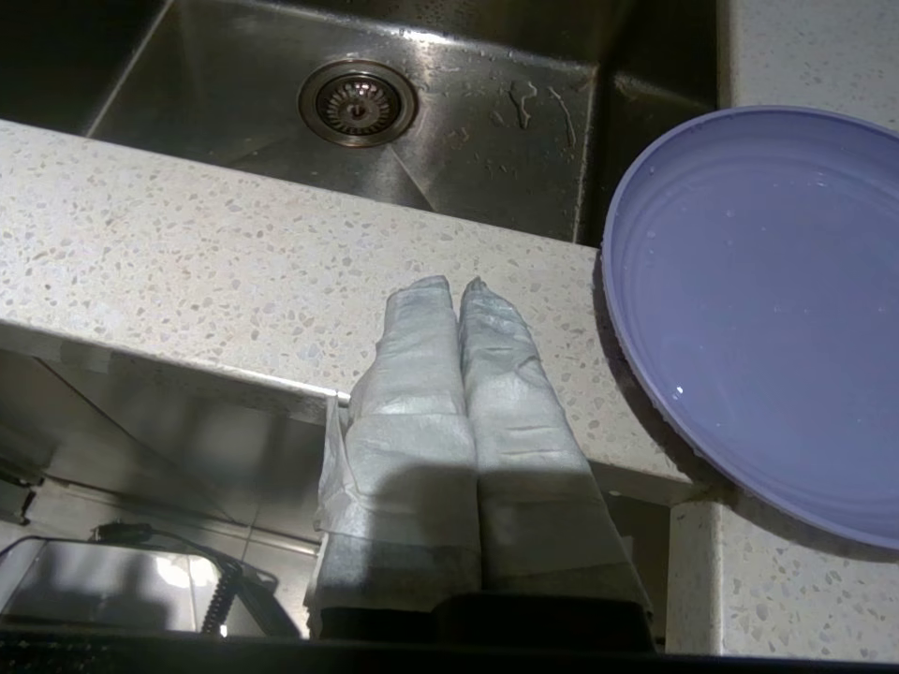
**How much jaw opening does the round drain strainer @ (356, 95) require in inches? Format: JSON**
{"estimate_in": 4.4}

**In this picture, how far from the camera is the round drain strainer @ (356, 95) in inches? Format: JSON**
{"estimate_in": 23.1}

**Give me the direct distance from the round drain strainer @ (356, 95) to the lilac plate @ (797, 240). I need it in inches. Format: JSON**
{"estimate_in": 17.0}

